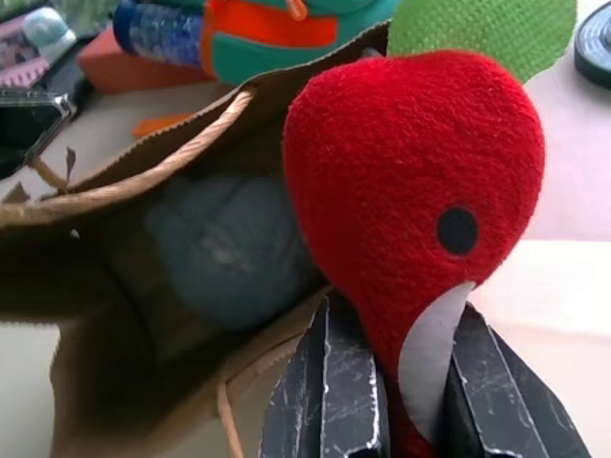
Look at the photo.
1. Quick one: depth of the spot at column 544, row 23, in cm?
9.2 centimetres
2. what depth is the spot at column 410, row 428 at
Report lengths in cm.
6.5 centimetres
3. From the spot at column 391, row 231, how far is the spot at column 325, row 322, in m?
0.017 metres
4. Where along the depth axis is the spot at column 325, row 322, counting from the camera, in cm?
7.6 centimetres
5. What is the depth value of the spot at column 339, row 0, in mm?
416 millimetres
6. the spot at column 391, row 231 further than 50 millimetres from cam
yes
